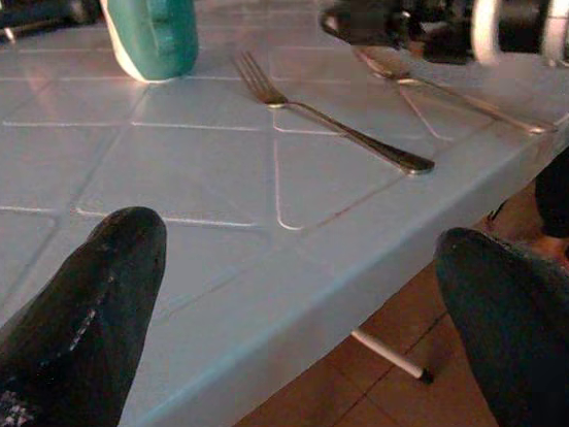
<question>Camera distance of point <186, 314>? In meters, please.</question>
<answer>Roughly 0.159 m</answer>
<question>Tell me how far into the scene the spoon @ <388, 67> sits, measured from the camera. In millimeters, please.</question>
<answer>Roughly 370 mm</answer>
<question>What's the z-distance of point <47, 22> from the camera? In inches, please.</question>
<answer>Roughly 22.7 in</answer>
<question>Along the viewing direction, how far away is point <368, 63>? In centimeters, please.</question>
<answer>Roughly 38.7 cm</answer>
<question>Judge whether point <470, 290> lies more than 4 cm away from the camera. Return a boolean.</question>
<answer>True</answer>
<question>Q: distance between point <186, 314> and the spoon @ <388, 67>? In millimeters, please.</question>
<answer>Roughly 298 mm</answer>
